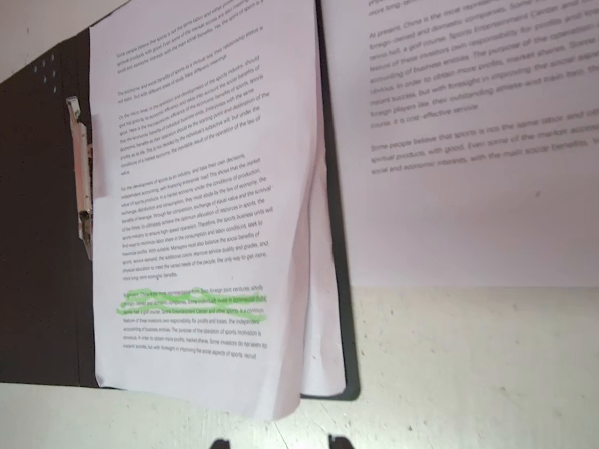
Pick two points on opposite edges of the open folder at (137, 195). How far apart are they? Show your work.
Actual size: about 31.3 cm
Opposite edges: (118, 10), (158, 393)
Size in pixels = sqrt((158 - 118)^2 + (393 - 10)^2) = 385 px
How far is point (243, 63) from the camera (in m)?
0.243
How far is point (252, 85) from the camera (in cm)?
23.9
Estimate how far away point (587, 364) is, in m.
0.157
